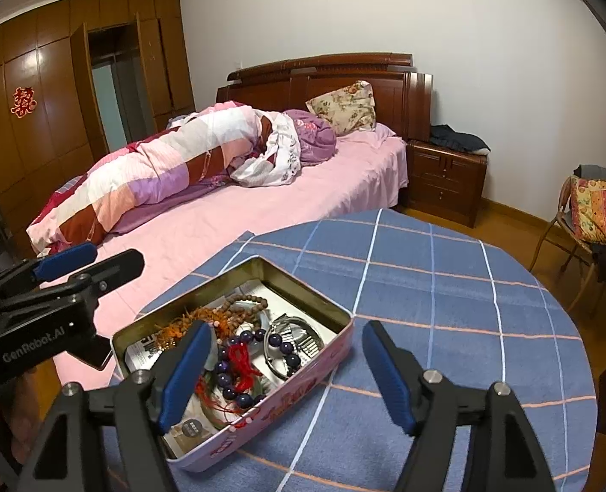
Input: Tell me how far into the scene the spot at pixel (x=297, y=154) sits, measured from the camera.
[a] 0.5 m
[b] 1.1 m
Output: [b]
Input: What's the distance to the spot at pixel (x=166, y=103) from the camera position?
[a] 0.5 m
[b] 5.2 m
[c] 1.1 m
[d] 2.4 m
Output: [d]
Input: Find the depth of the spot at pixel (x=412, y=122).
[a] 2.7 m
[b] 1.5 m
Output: [b]
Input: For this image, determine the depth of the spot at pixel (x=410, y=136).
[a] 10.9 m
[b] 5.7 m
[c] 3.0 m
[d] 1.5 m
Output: [d]
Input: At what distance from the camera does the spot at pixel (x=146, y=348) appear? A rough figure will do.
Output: 0.2 m
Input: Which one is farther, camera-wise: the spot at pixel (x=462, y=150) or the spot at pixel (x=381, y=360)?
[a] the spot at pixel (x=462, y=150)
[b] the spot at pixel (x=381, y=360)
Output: [a]
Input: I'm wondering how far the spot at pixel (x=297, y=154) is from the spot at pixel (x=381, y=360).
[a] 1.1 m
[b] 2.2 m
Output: [a]
